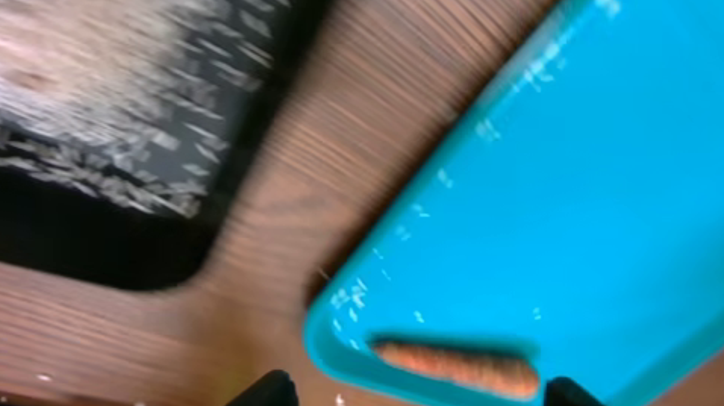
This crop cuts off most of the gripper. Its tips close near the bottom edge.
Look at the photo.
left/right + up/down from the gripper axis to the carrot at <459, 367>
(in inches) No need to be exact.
Right 1 inch; down 6 inches.
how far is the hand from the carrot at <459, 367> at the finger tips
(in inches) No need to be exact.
9 inches.
